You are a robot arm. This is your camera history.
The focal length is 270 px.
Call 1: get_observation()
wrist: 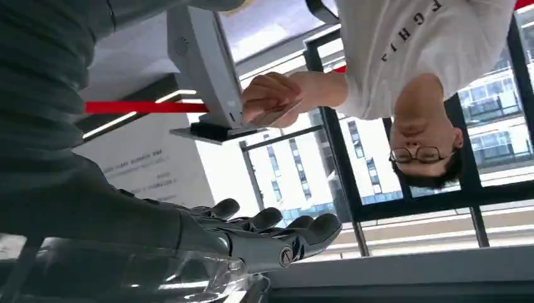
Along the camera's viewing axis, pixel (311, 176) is 12.9 feet out.
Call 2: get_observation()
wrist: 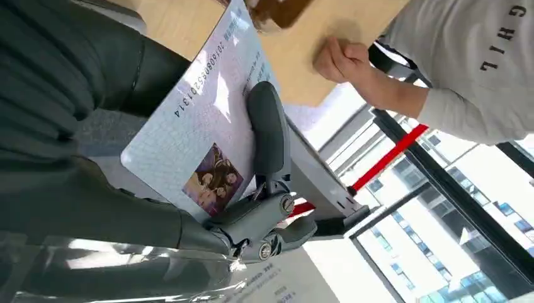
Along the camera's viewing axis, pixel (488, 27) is 2.1 feet out.
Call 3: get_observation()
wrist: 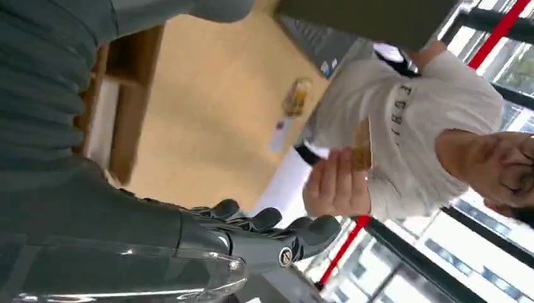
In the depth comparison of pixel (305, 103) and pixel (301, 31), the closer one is pixel (301, 31).
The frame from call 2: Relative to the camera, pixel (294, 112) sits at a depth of 7.8 feet.
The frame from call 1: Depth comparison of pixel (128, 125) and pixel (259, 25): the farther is pixel (128, 125).
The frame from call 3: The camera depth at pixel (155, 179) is 1.5 feet.
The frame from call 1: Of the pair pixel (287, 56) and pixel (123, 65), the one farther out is pixel (287, 56).
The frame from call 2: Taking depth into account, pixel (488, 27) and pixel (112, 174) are 6.1 feet apart.
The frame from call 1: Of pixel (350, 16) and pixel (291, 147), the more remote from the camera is pixel (291, 147).
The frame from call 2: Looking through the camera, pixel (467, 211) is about 8.8 feet away.
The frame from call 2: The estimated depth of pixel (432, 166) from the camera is 9.6 feet.
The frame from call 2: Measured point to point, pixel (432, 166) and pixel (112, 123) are 9.9 feet apart.
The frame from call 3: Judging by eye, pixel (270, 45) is 1.5 feet from the camera.
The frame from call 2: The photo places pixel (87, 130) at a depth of 4.4 feet.
